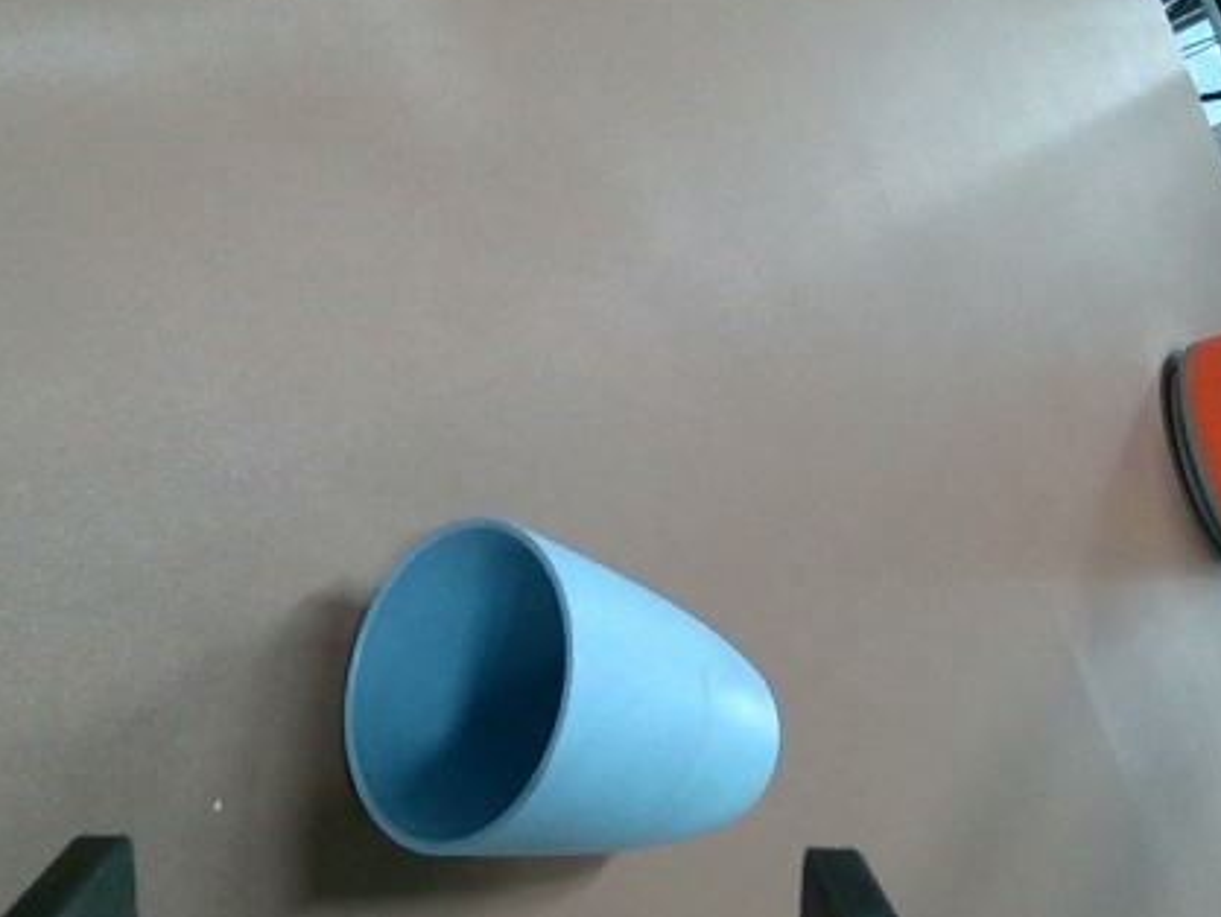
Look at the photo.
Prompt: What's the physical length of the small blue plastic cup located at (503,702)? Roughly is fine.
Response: The longest measurement of the small blue plastic cup located at (503,702) is around 4in.

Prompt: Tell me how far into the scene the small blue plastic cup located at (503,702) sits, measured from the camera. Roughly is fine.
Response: The small blue plastic cup located at (503,702) appears at a camera distance of 12in.

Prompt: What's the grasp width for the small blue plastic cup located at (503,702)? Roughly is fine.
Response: The breadth of the small blue plastic cup located at (503,702) is about 3in.

